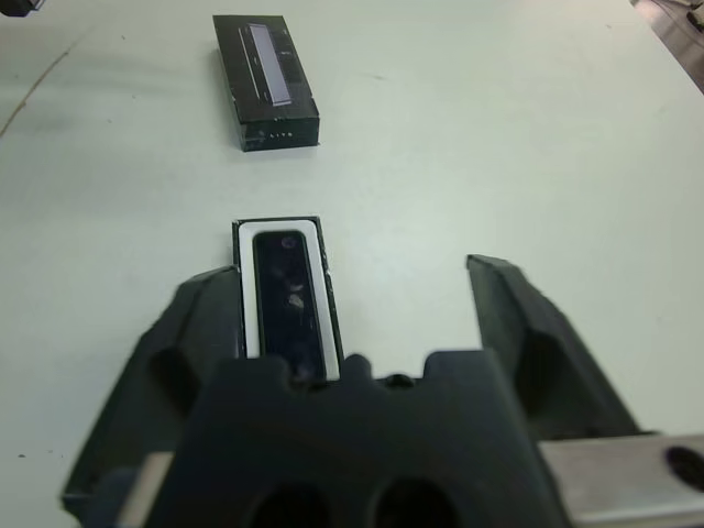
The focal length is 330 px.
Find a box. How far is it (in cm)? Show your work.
Location: (277, 116)
Edge pixels: (228, 89), (303, 71)
Apparent size = sqrt((303 - 228)**2 + (89 - 71)**2) = 77 px
Real size ~ 5.4 cm
Depth = focal length * real size / apparent size = 330 * 5.4 / 77 = 23.1 cm
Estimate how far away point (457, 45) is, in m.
0.334
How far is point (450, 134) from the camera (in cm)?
27.7
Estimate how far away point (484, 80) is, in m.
0.318
